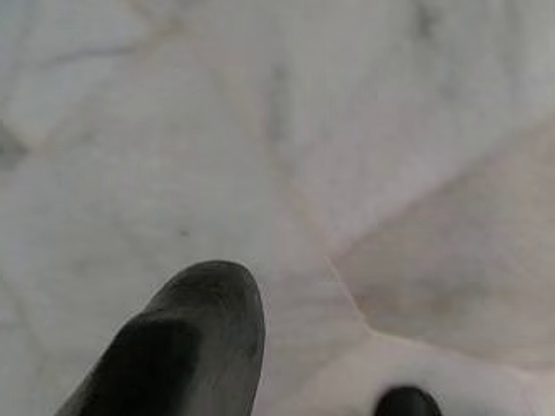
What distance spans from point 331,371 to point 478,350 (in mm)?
148

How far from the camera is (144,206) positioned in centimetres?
76.2

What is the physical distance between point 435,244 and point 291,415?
224mm

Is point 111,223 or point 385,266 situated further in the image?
point 111,223

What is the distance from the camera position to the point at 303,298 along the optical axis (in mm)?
685

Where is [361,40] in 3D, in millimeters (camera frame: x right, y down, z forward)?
(89, -173, 707)

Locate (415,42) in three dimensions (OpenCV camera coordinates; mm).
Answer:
(142, -169, 689)

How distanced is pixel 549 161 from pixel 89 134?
0.520m

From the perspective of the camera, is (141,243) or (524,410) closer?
(524,410)

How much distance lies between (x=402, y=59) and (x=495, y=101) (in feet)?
0.347

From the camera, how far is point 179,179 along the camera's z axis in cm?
75.1

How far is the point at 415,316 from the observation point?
64.9 cm

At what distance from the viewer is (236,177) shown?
0.727m

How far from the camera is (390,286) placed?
0.660 metres

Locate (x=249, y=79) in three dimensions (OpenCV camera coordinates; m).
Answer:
(-0.027, -0.136, 0.743)

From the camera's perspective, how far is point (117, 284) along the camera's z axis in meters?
0.756

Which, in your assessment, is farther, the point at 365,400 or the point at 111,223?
the point at 111,223

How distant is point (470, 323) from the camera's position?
63.2 cm

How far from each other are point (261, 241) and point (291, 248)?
33 millimetres

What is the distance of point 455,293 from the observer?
640 millimetres

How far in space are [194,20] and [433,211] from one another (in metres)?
0.355
